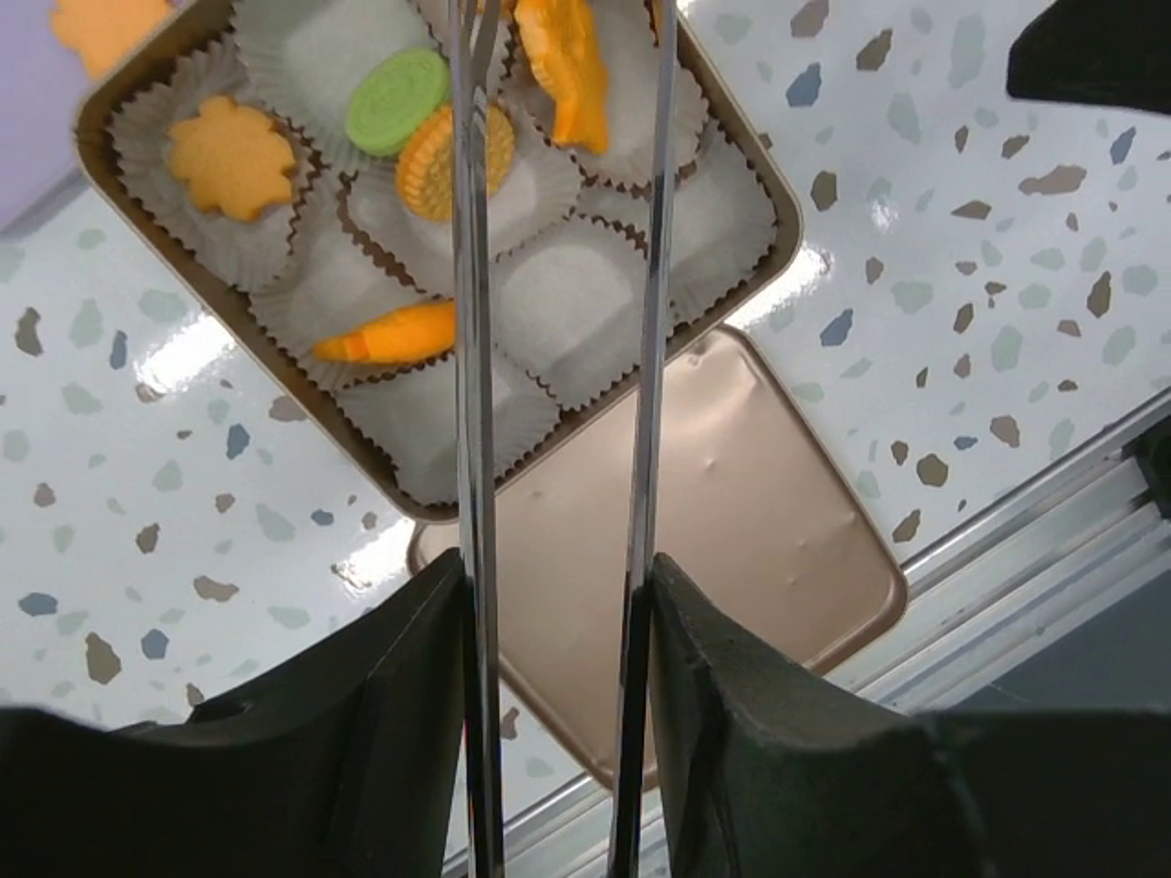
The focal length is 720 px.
Query: Quick check: width of the orange cookie at (233, 163)?
Result: I'd say 4.0cm.
Query: what's the real distance the orange cookie at (233, 163) to the green disc at (399, 92)
Result: Just about 6.9cm.
Query: What's the range from the camera to the green disc?
Result: About 25.4cm from the camera.
